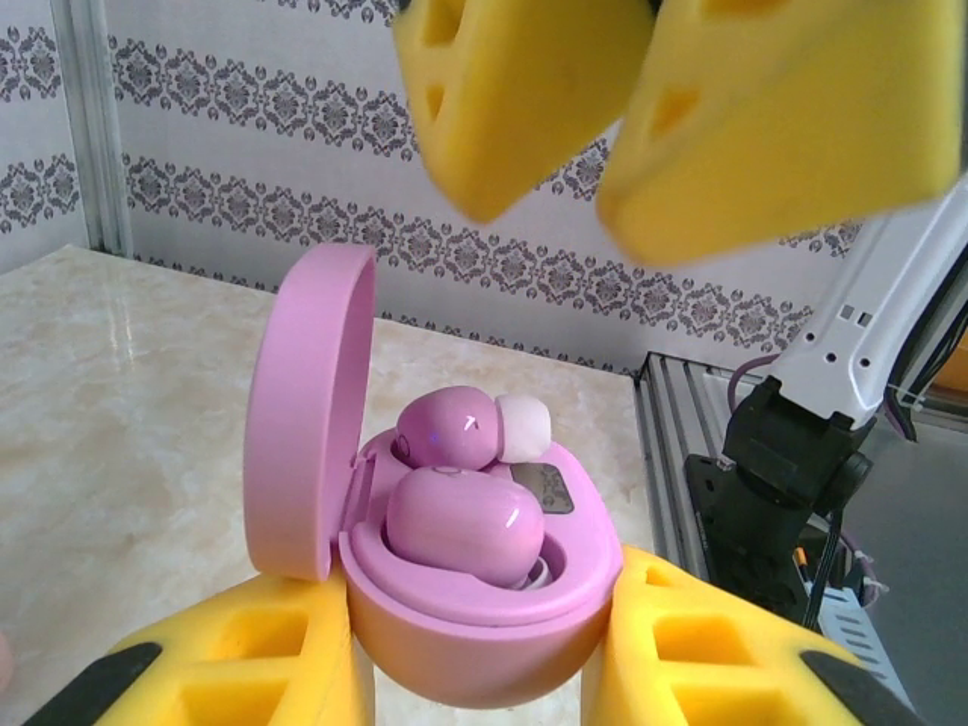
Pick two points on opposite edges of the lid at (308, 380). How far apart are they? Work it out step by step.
Actual size ≈ 4.2 cm
Endpoints: (285, 573), (326, 244)
Apparent size = √((326 - 285)² + (573 - 244)²) = 332 px
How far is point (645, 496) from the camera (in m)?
0.516
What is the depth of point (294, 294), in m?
0.070
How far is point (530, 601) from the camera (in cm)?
7.1
